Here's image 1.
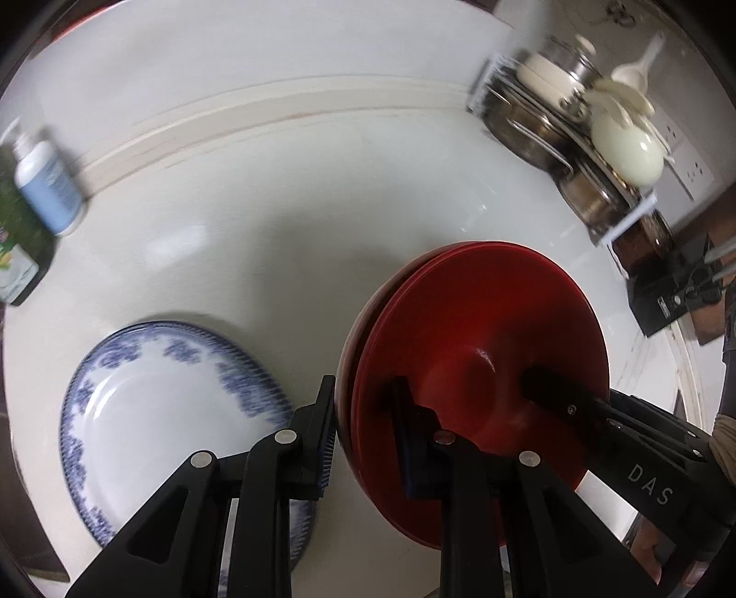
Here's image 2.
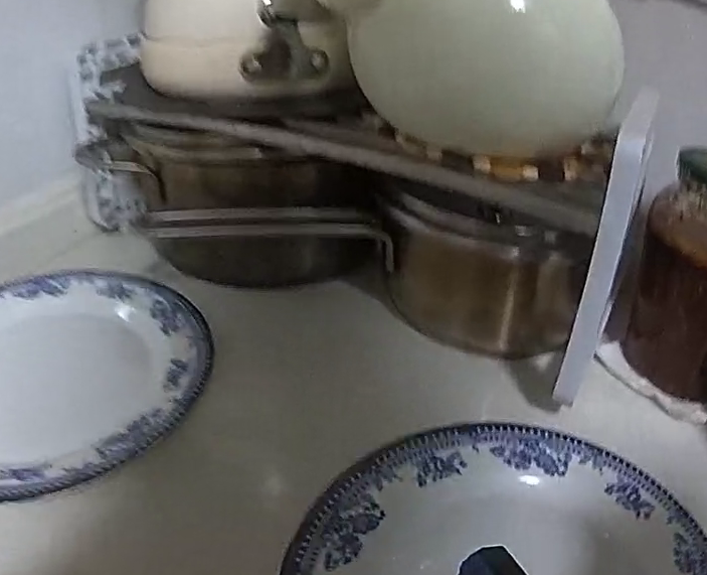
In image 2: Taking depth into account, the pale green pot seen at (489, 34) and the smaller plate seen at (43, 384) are 313 millimetres apart.
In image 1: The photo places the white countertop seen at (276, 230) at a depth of 251 millimetres.
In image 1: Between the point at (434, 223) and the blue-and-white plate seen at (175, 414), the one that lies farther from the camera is the point at (434, 223).
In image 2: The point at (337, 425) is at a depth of 328 millimetres.
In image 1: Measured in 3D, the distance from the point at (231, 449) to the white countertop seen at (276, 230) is 193 millimetres.
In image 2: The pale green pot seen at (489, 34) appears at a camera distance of 265 millimetres.
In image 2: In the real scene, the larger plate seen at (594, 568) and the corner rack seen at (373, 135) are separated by 256 millimetres, point to point.
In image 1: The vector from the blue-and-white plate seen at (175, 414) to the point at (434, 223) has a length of 310 millimetres.
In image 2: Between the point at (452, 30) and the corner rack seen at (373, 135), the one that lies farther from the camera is the corner rack seen at (373, 135).
